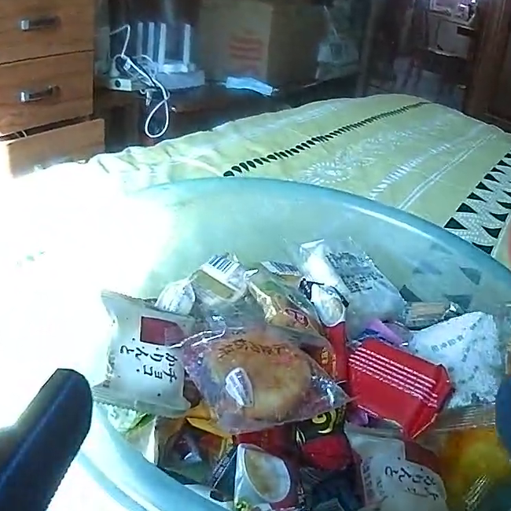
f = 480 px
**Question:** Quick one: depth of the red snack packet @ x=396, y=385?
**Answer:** 244 mm.

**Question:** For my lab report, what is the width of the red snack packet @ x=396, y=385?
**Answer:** 39 mm.

